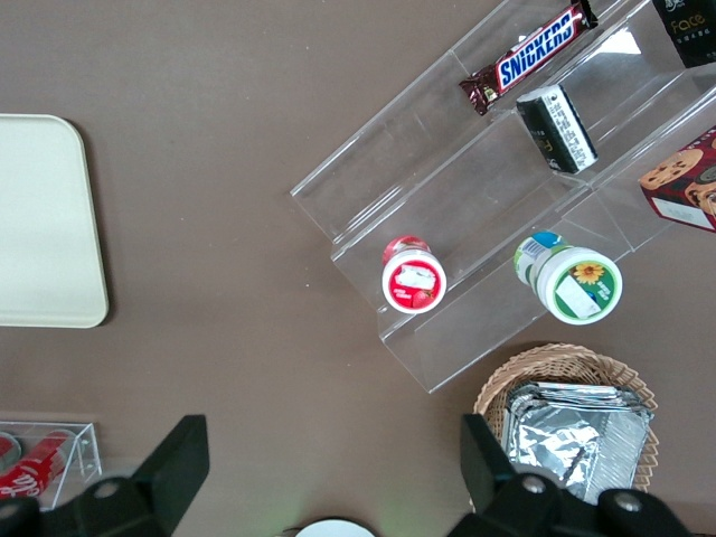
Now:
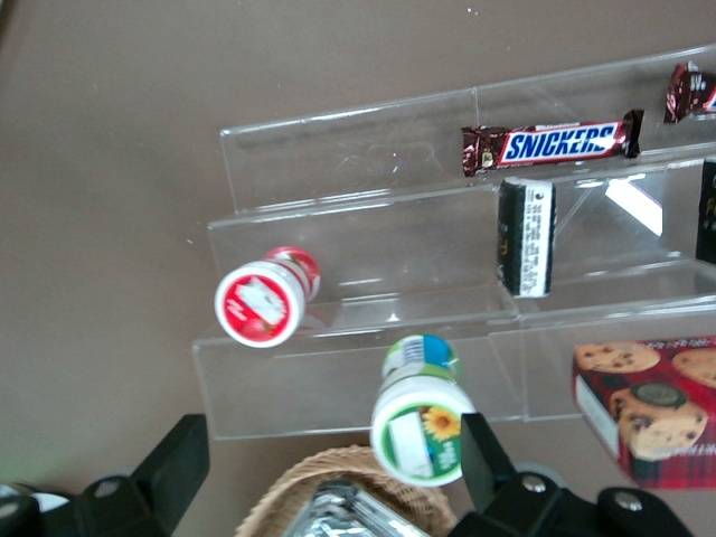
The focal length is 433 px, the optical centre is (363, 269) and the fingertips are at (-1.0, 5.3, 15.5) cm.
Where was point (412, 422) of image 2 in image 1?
[570, 283]
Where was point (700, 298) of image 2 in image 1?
[707, 92]
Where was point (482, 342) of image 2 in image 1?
[563, 224]
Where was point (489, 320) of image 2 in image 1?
[559, 206]
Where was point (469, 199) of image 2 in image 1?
[499, 130]
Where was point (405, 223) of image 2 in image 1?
[465, 173]
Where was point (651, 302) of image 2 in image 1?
[672, 119]
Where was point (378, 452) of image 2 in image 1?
[558, 315]
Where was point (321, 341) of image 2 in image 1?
[464, 282]
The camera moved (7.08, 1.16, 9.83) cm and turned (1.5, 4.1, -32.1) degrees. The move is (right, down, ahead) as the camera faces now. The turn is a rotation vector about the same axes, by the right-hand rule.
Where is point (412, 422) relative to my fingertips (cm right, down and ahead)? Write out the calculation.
Match in image 1: (570, 283)
Lens distortion: small
With the camera's turn undone = (570, 283) rotated by (-1.5, -4.1, 32.1) degrees = (495, 390)
Parallax in x = 495 - 412 = 83 px
Pixels from centre = 495 - 363 = 132 px
Depth = (focal length * move right - pixels from centre * move ahead) / parallax = (433 * 7.08 - 132 * 9.83) / 83 = (3065.64 - 1297.56) / 83 = 1768.08 / 83 = 21.3 cm
Right of the camera = (x - centre x) * depth / focal length = (412 - 363) * 21.3 / 433 = 2.4 cm
Down from the camera = (y - centre y) * depth / focal length = (422 - 269) * 21.3 / 433 = 7.5 cm
Offset = (right, down, depth) - fingertips = (2.4, 7.5, 21.3) - (-1.0, 5.3, 15.5) = (3.4, 2.2, 5.8) cm
Between the fingers? no
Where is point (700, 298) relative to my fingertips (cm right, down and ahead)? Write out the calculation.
Match in image 1: (707, 92)
Lens distortion: small
With the camera's turn undone = (707, 92) rotated by (-1.5, -4.1, 32.1) degrees = (694, 302)
Parallax in x = 694 - 700 = -6 px, too small to triangulate
Depth by eye: about 26.5 cm
Right of the camera: about 21.0 cm
Down from the camera: about 1.8 cm
Offset = (right, down, depth) - fingertips = (21.0, 1.8, 26.5) - (-1.0, 5.3, 15.5) = (22.0, -3.5, 11.0) cm
Between the fingers? no
